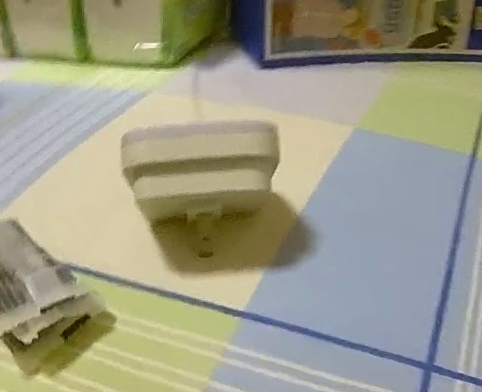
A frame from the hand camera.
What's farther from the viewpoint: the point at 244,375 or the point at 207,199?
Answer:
the point at 207,199
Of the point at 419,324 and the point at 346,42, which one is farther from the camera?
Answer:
the point at 346,42
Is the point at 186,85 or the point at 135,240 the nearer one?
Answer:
the point at 135,240
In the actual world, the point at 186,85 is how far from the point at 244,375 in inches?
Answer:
approx. 10.2 inches
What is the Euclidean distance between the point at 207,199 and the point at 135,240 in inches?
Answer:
approx. 2.1 inches
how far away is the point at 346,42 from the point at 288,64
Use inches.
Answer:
approx. 2.0 inches
